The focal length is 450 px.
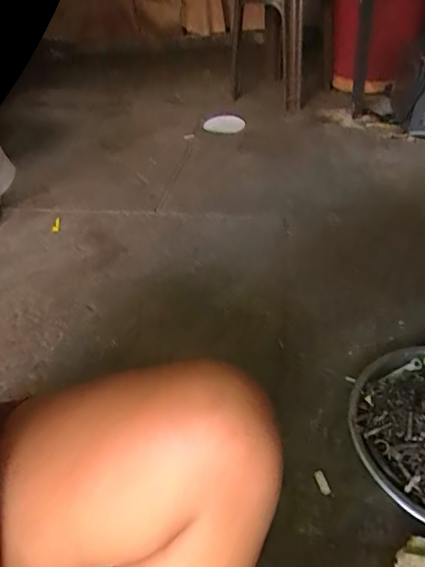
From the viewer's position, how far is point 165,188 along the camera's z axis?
4.321 ft

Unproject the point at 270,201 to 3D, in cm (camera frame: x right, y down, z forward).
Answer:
(16.2, -22.9, 126.6)

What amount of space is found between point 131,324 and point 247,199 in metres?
0.568

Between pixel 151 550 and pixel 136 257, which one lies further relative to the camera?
pixel 136 257

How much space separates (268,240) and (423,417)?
688mm

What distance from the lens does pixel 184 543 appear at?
32.0 centimetres

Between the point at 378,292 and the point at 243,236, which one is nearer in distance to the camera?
the point at 378,292

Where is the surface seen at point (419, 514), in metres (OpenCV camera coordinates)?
(0.250, 0.280, 0.547)

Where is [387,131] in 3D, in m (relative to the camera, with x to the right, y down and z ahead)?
(0.526, -0.458, 1.361)

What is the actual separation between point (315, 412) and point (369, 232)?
58.6cm

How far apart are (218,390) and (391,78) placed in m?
1.415

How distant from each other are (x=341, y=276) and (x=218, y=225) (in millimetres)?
395

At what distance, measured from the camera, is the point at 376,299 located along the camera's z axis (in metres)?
1.105

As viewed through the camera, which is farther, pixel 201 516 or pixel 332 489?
pixel 332 489

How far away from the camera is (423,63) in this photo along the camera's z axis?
1.150 metres

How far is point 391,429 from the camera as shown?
0.618 metres

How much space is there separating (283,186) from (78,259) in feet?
2.039

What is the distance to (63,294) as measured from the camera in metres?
1.025

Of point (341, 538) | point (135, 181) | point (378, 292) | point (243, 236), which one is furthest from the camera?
point (135, 181)

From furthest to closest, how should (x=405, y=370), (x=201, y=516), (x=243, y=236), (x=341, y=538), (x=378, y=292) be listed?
(x=243, y=236)
(x=378, y=292)
(x=405, y=370)
(x=341, y=538)
(x=201, y=516)

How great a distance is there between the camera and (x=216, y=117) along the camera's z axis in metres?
1.651

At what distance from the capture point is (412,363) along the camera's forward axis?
732mm

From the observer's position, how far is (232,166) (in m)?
1.414
